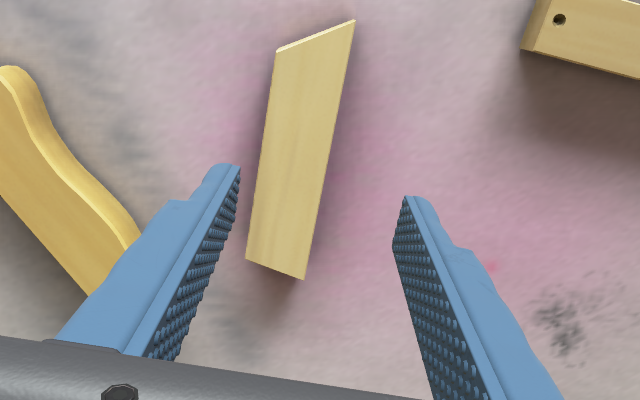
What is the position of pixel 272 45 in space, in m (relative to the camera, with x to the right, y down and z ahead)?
(-0.026, -0.085, 0.282)

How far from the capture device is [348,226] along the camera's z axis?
320 mm

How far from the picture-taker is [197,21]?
0.910 ft

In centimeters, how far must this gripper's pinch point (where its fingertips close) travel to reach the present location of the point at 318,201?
8.0

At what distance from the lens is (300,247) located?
0.980 ft

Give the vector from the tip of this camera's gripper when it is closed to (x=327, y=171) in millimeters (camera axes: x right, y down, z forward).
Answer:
(5, -20, 99)

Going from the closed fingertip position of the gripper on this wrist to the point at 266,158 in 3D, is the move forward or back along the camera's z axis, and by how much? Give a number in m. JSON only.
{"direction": "forward", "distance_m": 0.071}

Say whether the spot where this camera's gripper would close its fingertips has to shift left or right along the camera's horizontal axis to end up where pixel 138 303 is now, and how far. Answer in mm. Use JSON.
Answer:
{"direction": "left", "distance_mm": 36}

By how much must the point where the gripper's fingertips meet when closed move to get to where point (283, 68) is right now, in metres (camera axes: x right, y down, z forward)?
(-0.018, -0.070, 0.054)

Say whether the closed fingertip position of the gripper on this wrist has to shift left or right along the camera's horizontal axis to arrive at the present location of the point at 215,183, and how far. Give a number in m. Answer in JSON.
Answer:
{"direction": "left", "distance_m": 0.036}

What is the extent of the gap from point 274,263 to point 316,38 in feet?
0.424

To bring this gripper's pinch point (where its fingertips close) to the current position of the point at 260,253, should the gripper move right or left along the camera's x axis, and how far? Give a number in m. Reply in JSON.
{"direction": "left", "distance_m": 0.034}

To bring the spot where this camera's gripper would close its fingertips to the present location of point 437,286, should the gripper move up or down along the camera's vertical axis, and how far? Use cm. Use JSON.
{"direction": "down", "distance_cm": 2.1}

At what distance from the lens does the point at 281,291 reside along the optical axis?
337 mm

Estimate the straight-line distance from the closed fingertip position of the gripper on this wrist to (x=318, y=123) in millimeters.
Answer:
78

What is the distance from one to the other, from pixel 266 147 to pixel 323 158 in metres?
0.031

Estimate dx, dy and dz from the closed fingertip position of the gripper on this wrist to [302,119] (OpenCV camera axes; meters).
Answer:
(-0.009, -0.046, 0.064)

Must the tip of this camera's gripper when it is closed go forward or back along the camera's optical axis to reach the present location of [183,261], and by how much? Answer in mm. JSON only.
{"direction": "back", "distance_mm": 83}

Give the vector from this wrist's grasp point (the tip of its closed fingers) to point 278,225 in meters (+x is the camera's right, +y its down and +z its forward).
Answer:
(-0.023, 0.012, 0.085)

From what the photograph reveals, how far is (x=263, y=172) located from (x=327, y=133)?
0.136 feet
